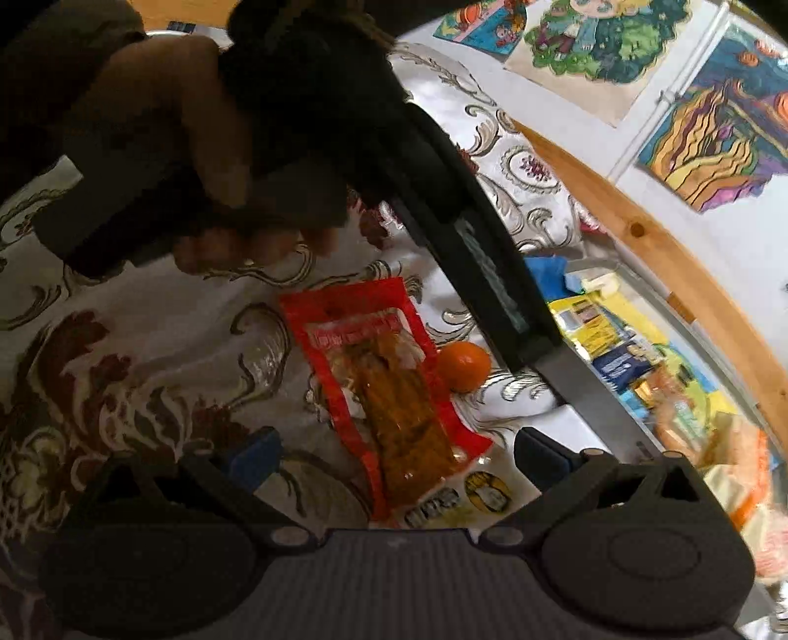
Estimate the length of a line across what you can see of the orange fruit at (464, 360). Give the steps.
True size ≈ 3.3 cm
Endpoints: (464, 341), (464, 392)
Size in pixels = 392 - 341 = 51 px
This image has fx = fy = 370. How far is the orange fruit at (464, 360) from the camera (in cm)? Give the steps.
Depth = focal length · true size / size in pixels = 370 · 3.3 / 51 = 23.9 cm
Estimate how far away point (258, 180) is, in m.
0.10
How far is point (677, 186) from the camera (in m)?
0.37
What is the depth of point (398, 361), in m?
0.20
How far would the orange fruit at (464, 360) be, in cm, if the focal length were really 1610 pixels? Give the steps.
Depth = focal length · true size / size in pixels = 1610 · 3.3 / 51 = 104.2 cm
